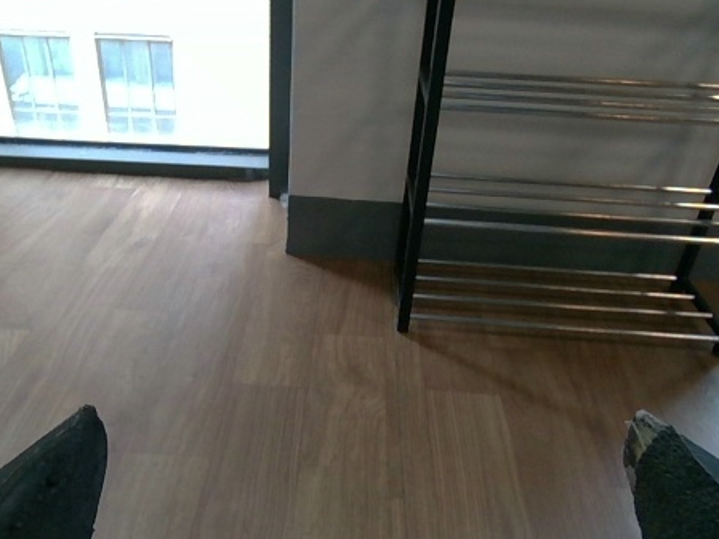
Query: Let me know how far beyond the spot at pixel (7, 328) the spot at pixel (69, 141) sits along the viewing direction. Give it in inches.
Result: 28.2
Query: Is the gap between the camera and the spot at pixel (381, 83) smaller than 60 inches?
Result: yes
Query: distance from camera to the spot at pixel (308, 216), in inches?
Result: 46.4
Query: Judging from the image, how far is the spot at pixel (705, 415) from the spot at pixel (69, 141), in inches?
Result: 60.6
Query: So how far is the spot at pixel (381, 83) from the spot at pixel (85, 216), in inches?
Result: 26.5
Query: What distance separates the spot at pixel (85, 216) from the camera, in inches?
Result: 50.5
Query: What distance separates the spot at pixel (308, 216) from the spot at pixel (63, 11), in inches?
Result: 37.2
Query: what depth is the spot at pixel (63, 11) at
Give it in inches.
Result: 61.8
